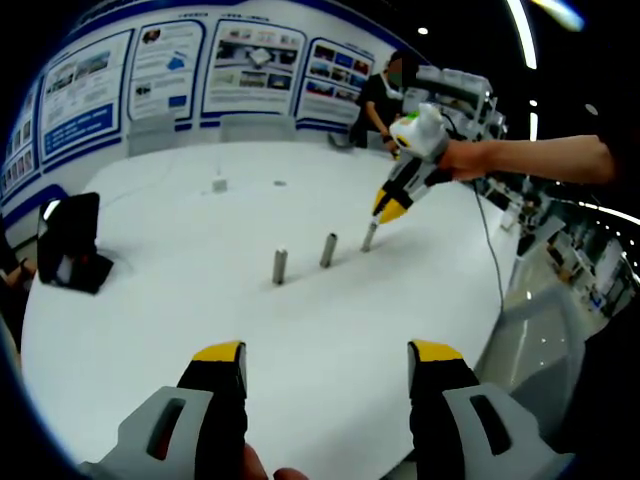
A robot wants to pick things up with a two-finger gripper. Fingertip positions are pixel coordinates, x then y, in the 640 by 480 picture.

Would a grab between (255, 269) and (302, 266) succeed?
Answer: Yes

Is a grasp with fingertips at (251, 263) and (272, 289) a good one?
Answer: No

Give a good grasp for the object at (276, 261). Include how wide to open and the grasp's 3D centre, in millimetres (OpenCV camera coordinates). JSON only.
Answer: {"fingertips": [[268, 257], [293, 279]], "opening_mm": 50, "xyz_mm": [-56, 30, 269]}

